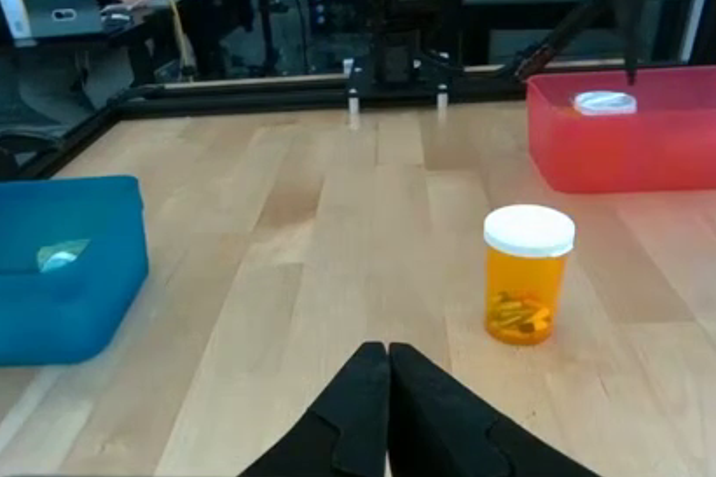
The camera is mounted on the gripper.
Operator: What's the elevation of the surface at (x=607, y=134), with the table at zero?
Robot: Its height is 5.3 centimeters.
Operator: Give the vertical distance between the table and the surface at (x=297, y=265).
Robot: Its height is 0.0 centimeters.
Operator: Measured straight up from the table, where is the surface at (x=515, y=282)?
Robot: Its height is 4.3 centimeters.
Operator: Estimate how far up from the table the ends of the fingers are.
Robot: The drop is 13.5 centimeters.
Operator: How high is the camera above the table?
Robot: The camera is at 21.0 centimeters.
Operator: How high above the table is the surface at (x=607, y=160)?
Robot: It's 3.1 centimeters up.
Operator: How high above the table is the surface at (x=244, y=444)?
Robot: It's 0.0 centimeters up.
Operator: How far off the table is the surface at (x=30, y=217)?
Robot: It's 4.1 centimeters up.
